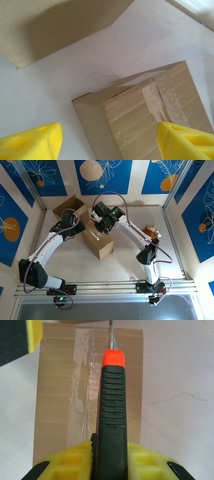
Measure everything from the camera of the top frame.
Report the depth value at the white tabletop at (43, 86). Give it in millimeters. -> 247 millimeters
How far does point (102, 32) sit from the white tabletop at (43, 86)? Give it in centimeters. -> 18.0 centimeters
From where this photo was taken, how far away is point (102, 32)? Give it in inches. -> 12.3 inches
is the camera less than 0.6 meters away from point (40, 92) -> Yes
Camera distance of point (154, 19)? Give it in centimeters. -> 38.6 centimeters
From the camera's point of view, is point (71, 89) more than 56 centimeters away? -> No
